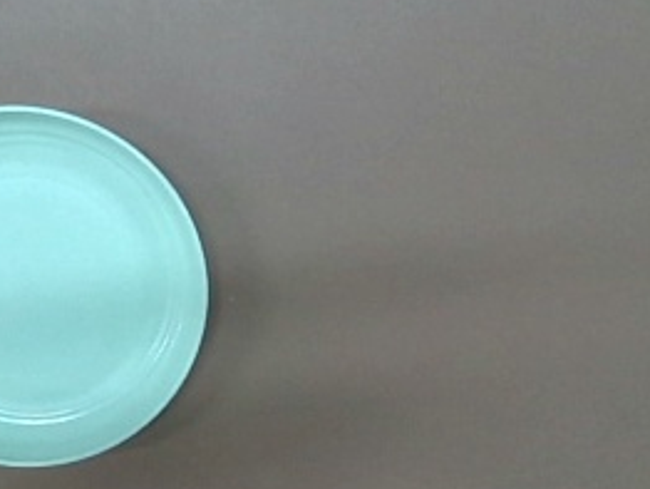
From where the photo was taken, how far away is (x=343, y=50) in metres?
0.524

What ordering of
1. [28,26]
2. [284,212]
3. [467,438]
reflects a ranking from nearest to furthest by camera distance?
[28,26], [284,212], [467,438]

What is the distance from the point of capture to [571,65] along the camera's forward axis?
0.543 metres

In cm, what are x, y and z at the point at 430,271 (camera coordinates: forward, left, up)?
(55.2, -5.8, -1.6)

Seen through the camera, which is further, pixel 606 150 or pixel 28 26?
pixel 606 150

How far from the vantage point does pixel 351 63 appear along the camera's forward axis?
52.6cm

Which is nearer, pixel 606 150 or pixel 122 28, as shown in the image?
pixel 122 28

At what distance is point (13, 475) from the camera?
0.539 meters

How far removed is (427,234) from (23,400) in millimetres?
246

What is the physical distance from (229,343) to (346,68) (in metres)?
0.165

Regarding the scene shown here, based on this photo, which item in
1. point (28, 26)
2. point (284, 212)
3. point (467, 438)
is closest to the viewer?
point (28, 26)

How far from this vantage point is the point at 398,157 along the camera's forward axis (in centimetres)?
53.8

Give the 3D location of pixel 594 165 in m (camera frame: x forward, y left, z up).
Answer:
(0.554, -0.146, 0.043)

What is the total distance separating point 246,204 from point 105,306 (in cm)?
9.6

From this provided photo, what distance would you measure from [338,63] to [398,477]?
0.242 meters

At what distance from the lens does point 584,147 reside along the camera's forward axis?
1.810ft

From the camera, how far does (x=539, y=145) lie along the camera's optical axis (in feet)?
1.799

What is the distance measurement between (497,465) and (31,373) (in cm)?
27.8

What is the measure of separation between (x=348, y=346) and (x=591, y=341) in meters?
0.141

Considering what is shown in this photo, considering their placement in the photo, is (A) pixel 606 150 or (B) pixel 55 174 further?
(A) pixel 606 150

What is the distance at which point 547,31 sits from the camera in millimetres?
538

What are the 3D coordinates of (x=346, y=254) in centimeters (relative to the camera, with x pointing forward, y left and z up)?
(54.4, -1.0, -0.6)

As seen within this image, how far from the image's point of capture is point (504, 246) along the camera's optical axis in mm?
556
